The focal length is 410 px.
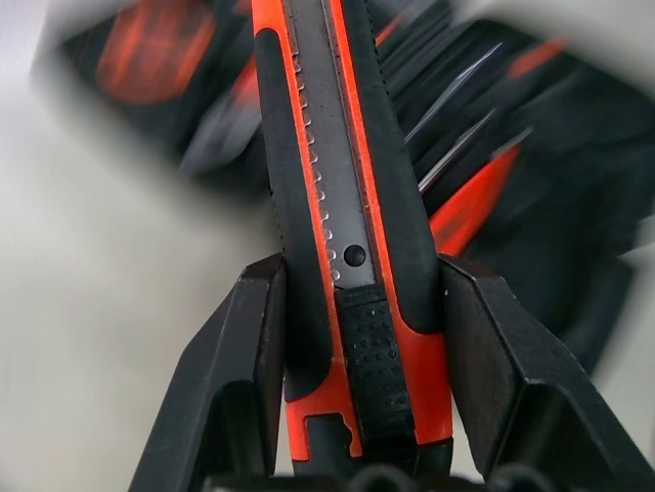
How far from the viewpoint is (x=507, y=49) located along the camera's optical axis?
25.8 cm

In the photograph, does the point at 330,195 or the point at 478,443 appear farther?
the point at 330,195

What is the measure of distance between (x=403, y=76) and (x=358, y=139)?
0.15 m

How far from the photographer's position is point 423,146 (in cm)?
21.1

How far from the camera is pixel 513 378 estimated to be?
6.1cm

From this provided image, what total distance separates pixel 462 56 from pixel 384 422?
24.5cm

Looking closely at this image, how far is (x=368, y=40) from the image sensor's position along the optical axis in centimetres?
10.9

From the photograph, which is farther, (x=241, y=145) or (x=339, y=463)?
(x=241, y=145)

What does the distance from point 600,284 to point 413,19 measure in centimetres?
19.8

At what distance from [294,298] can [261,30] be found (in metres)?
0.07

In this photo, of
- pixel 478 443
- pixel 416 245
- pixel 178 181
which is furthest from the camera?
pixel 178 181

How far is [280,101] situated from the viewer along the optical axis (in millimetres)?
105

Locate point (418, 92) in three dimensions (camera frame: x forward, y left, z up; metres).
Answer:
(0.232, -0.053, 0.089)

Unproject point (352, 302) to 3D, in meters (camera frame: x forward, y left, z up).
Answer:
(0.089, -0.006, -0.012)

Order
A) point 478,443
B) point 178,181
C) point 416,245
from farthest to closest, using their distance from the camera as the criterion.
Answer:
1. point 178,181
2. point 416,245
3. point 478,443

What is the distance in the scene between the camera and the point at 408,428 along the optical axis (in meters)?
0.08

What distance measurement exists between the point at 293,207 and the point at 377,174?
0.02 metres

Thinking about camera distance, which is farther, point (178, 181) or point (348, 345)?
point (178, 181)

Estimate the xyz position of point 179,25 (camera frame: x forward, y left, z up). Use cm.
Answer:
(21.9, 8.0, 12.1)

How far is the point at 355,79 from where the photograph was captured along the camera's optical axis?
0.345 ft

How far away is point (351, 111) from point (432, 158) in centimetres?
11.5

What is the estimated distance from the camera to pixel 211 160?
0.18 metres

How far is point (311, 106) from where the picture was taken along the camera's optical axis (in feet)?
0.34
